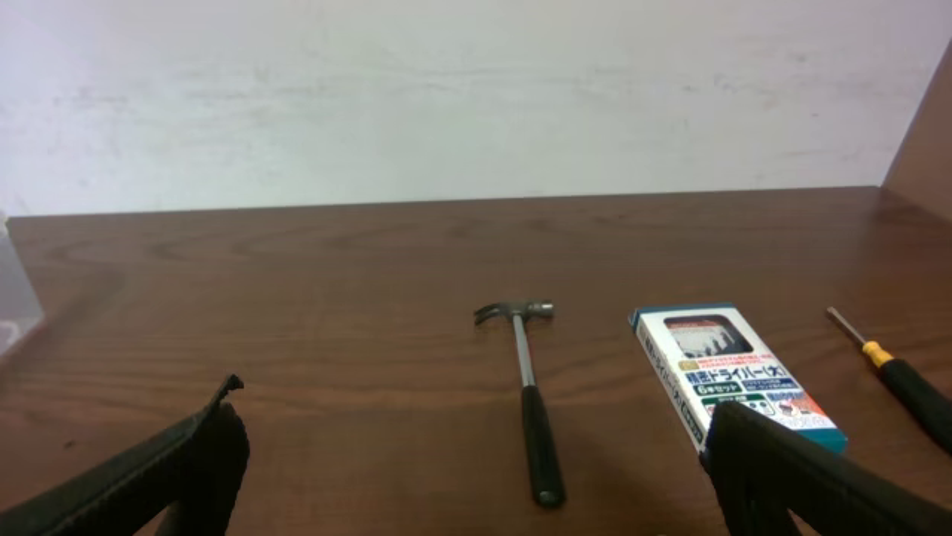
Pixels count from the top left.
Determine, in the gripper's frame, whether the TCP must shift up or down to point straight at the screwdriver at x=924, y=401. down
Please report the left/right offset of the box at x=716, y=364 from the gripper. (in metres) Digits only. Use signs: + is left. -0.160
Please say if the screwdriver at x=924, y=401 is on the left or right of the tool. right
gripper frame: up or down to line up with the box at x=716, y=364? down
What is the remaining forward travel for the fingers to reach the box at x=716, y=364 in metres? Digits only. 0.191
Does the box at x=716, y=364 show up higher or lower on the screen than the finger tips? higher
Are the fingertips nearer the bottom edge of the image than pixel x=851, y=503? no
